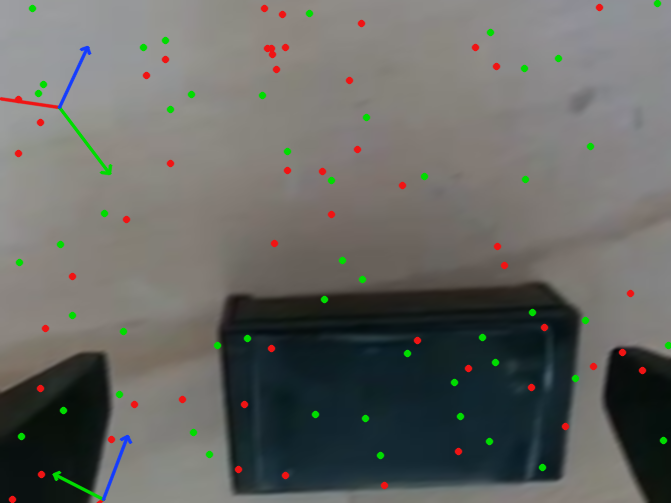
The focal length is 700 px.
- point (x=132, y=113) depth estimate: 5 inches
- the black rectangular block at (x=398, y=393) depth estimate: 5 inches
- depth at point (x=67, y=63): 5 inches
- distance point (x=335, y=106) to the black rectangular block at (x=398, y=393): 2 inches
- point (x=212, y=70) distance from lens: 5 inches
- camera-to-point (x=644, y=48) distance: 5 inches
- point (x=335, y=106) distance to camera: 5 inches
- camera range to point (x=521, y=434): 5 inches
